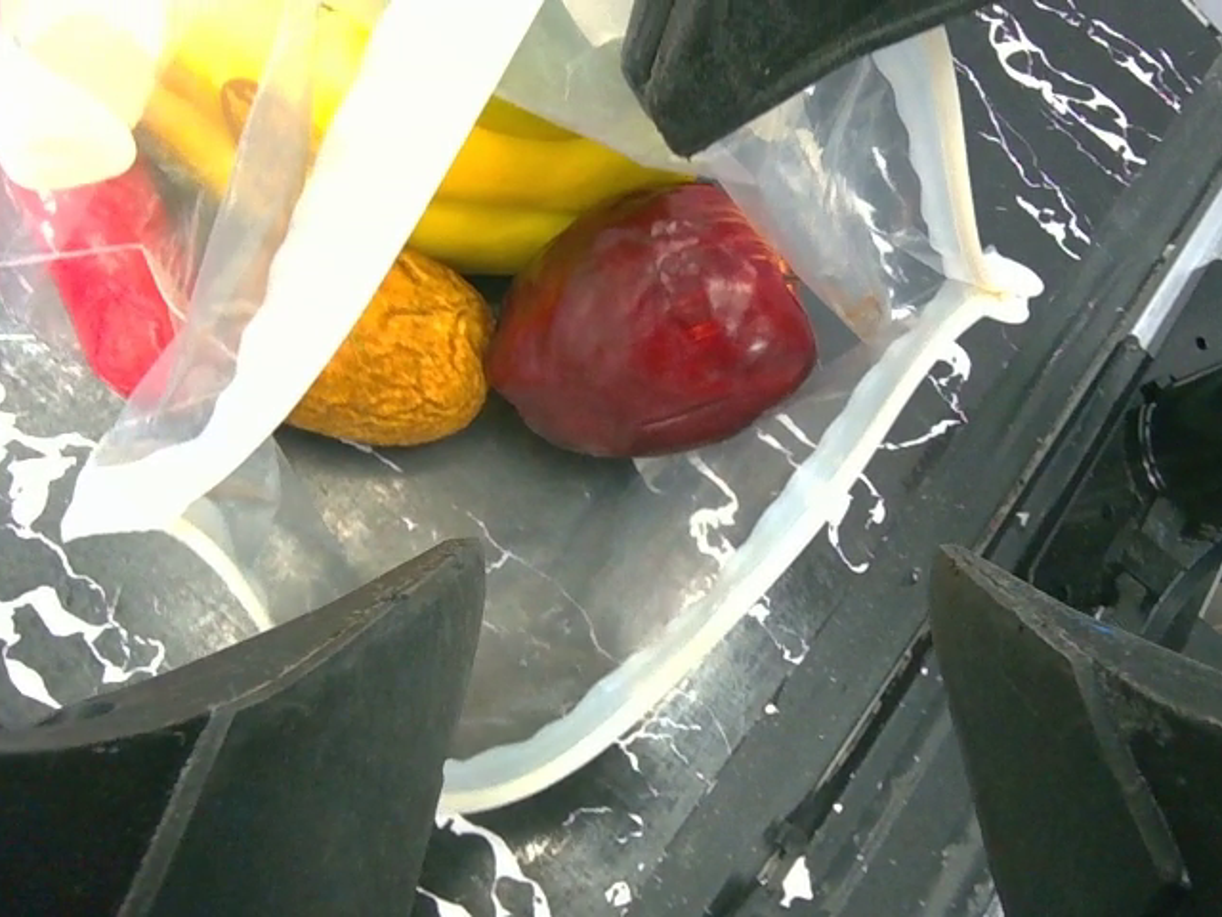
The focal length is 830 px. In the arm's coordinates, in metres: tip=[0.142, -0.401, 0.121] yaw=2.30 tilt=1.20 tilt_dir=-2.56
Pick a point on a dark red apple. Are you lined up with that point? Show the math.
Dark red apple: at (655, 339)
Going straight down, the gripper lands at: (586, 624)
Offset right in the picture ≈ -0.003 m
Offset up in the picture ≈ 0.055 m
Picture right, in the arm's axes = (cos(yaw), sin(yaw)) = (cos(2.30), sin(2.30)) = (-0.666, 0.746)
Picture up, in the arm's axes = (-sin(yaw), cos(yaw)) = (-0.746, -0.666)
Move = offset right × picture right + offset up × picture up = -0.003 × (-0.666, 0.746) + 0.055 × (-0.746, -0.666) = (-0.039, -0.039) m
New position = tip + move = (0.142, -0.401) + (-0.039, -0.039) = (0.103, -0.440) m
Distance to move = √((-0.039)² + (-0.039)²) = 0.055 m
Lined up (within 0.02 m)? 0.055 ≥ 0.02, so no
